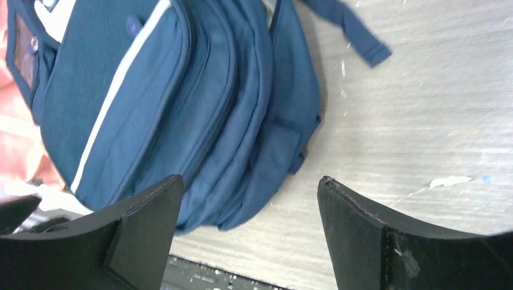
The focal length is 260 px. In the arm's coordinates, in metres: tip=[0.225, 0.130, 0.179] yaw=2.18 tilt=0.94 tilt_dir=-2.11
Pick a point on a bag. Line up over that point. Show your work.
Bag: pixel (170, 90)
Spot straight below the gripper: (323, 158)
Error right in the picture: about -0.077 m
Error up in the picture: about 0.060 m
Picture right, in the arm's axes = (cos(yaw), sin(yaw)) = (cos(2.18), sin(2.18)) = (-0.572, 0.820)
Picture up, in the arm's axes = (-sin(yaw), cos(yaw)) = (-0.820, -0.572)
Move = error right * picture right + error up * picture up = -0.077 * (-0.572, 0.820) + 0.060 * (-0.820, -0.572) = (-0.005, -0.097) m
Goal = tip + move = (0.225, 0.130) + (-0.005, -0.097) = (0.220, 0.033) m
Distance to move = sqrt((-0.005)^2 + (-0.097)^2) = 0.097 m
Lined up to begin with (within 0.02 m)? 0.097 >= 0.02, so no
